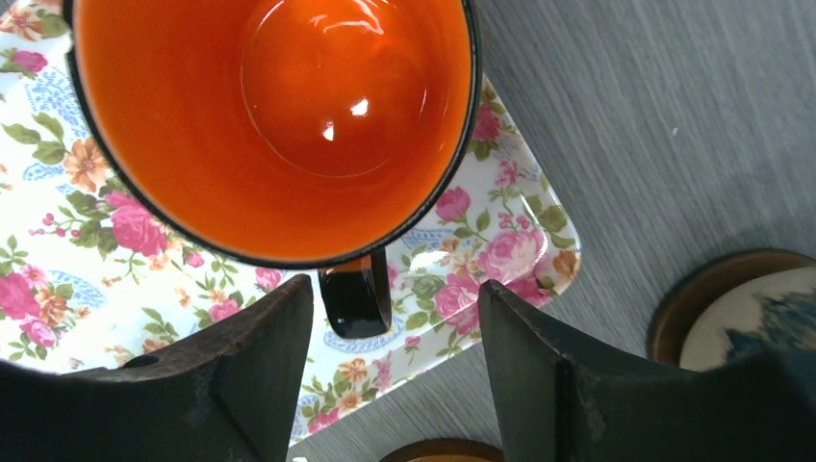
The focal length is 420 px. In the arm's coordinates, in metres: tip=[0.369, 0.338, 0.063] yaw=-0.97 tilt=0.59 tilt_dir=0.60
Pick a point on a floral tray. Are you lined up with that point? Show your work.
Floral tray: pixel (114, 288)
Where the gripper would land: (394, 286)
Offset right in the picture: about -0.136 m
Offset up in the picture: about -0.020 m
Picture right, in the arm's axes = (cos(yaw), sin(yaw)) = (cos(-0.97), sin(-0.97)) = (0.565, -0.825)
Picture up, in the arm's axes = (-sin(yaw), cos(yaw)) = (0.825, 0.565)
Move = offset right * picture right + offset up * picture up = -0.136 * (0.565, -0.825) + (-0.020) * (0.825, 0.565) = (-0.093, 0.101) m
Target = tip + move = (0.369, 0.338) + (-0.093, 0.101) = (0.276, 0.439) m
Length of the move = sqrt((-0.093)^2 + 0.101^2) = 0.137 m
Lined up (within 0.02 m)? 0.137 >= 0.02, so no
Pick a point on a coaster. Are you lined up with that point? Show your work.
Coaster: pixel (709, 308)
Where the gripper would land: (394, 286)
Offset right in the picture: about 0.134 m
Offset up in the picture: about -0.019 m
Picture right, in the arm's axes = (cos(yaw), sin(yaw)) = (cos(-0.97), sin(-0.97)) = (0.565, -0.825)
Picture up, in the arm's axes = (-sin(yaw), cos(yaw)) = (0.825, 0.565)
Move = offset right * picture right + offset up * picture up = 0.134 * (0.565, -0.825) + (-0.019) * (0.825, 0.565) = (0.060, -0.121) m
Target = tip + move = (0.369, 0.338) + (0.060, -0.121) = (0.429, 0.217) m
Length of the move = sqrt(0.060^2 + (-0.121)^2) = 0.135 m
Lined up (within 0.02 m)? 0.135 >= 0.02, so no
